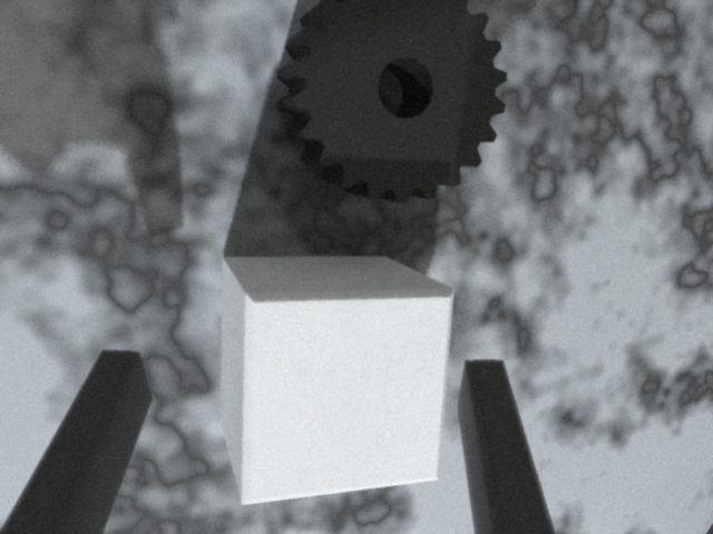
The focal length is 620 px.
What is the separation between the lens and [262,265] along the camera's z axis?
0.131 meters

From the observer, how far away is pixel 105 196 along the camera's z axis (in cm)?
13.0

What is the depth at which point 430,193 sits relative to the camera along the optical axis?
5.29 inches

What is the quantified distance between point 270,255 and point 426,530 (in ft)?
0.294

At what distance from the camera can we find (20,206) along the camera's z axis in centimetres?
12.6

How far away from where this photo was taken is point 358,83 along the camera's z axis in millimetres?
125

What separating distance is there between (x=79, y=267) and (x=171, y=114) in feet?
0.124

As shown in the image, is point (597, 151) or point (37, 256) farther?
point (597, 151)

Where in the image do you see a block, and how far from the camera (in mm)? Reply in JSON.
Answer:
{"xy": [331, 374], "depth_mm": 111}

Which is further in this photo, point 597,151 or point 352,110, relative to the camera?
point 597,151

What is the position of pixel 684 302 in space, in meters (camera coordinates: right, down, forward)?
(0.098, 0.010, 0.185)

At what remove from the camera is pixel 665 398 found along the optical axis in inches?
7.48

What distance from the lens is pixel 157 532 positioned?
0.484 feet

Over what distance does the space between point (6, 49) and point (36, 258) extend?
0.041 m

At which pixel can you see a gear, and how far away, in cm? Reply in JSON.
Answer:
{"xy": [427, 76], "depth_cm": 13.1}

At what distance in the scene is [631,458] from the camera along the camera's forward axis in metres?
0.190

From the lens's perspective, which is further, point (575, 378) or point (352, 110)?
point (575, 378)

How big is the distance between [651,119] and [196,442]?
0.145 metres

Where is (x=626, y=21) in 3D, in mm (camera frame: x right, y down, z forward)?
(70, -64, 161)
